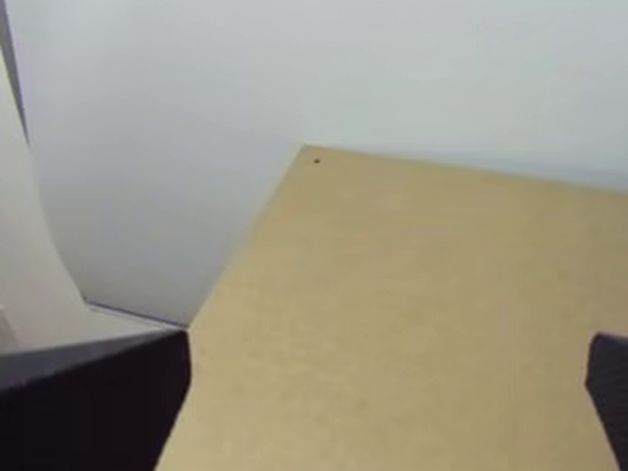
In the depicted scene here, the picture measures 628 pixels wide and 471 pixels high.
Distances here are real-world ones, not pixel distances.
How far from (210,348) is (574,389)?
0.892ft

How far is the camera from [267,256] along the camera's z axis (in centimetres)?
59.4

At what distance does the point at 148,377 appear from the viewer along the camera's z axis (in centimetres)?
9.7

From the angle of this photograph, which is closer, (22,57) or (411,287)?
(411,287)

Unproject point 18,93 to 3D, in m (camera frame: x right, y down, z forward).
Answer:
(-0.403, -0.183, 0.845)

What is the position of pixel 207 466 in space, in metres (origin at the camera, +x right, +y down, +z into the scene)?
(-0.074, 0.155, 0.435)

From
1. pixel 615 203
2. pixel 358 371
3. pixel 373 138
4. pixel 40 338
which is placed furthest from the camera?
pixel 40 338

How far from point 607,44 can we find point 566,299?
236 mm

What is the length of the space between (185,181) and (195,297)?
0.211 meters

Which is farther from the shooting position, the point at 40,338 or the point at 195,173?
the point at 40,338

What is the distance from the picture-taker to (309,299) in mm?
549

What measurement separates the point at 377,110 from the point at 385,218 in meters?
0.126

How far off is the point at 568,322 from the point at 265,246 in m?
0.266

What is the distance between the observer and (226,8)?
0.663 metres

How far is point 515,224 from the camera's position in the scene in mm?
603

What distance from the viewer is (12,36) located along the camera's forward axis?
0.787 m

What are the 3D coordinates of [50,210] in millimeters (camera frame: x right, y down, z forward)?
(-399, -31, 972)

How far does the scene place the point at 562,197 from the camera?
627mm

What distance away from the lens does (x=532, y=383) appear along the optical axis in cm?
46.6

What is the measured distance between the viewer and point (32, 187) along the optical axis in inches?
37.85

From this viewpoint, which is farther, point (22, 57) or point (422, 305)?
point (22, 57)

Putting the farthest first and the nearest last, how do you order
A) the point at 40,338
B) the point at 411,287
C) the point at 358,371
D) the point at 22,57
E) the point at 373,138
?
the point at 40,338
the point at 22,57
the point at 373,138
the point at 411,287
the point at 358,371

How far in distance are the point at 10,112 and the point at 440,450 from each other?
745mm
